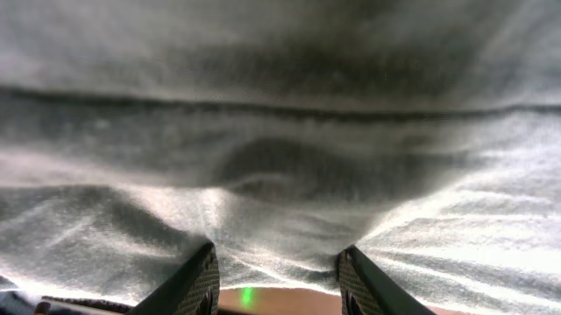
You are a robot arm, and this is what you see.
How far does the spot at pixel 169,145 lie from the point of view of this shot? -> Roughly 2.6 inches
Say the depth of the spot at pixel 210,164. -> Roughly 2.7 inches
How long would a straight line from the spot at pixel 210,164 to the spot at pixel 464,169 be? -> Roughly 2.3 inches
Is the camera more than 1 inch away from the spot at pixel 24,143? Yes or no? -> Yes
